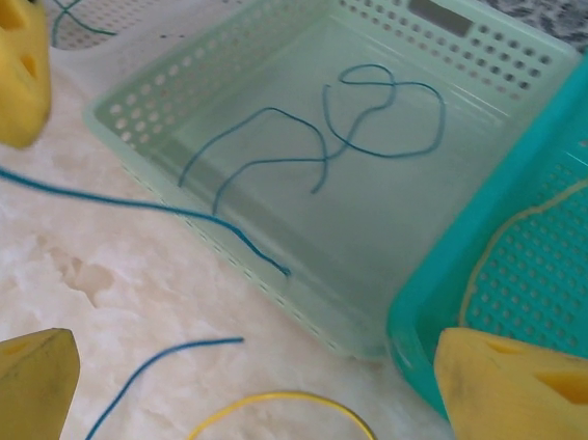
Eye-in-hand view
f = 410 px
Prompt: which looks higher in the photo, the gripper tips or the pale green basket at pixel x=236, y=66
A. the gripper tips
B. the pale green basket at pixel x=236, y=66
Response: B

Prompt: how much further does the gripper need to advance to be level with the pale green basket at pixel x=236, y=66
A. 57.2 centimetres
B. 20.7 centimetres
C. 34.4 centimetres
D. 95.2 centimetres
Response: C

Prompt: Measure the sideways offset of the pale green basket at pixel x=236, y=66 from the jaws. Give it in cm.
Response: 1.8 centimetres to the left

